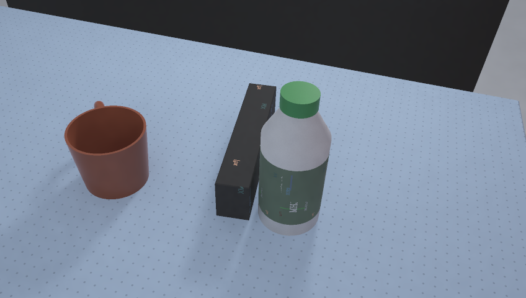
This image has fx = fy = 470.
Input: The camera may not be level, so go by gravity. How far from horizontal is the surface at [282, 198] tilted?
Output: 90 deg
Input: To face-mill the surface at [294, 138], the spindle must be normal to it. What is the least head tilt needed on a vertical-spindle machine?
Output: 60 deg
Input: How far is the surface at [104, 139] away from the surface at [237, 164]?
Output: 0.145 m
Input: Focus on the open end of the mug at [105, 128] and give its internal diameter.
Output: 0.067 m
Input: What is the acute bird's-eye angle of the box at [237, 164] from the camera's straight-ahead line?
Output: 8 deg
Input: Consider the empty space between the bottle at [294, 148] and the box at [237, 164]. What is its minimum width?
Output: 0.005 m
